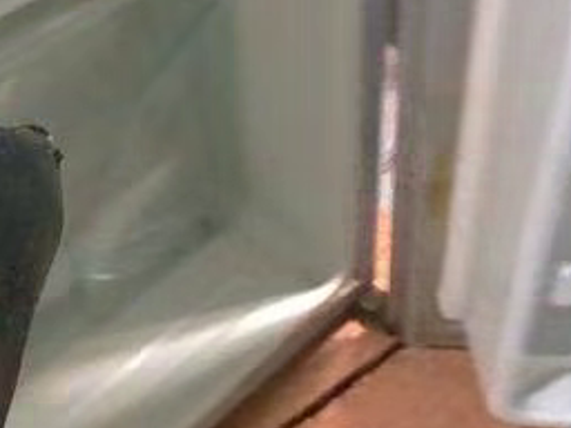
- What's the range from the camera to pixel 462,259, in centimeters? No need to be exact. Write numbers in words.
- forty-nine centimetres
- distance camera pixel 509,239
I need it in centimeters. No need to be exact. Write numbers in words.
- forty centimetres
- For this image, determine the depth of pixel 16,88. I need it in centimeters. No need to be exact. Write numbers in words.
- forty-two centimetres
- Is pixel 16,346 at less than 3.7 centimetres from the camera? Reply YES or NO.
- NO
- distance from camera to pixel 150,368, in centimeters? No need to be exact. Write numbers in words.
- fifty-five centimetres
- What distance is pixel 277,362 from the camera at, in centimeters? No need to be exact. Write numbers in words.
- fifty-seven centimetres
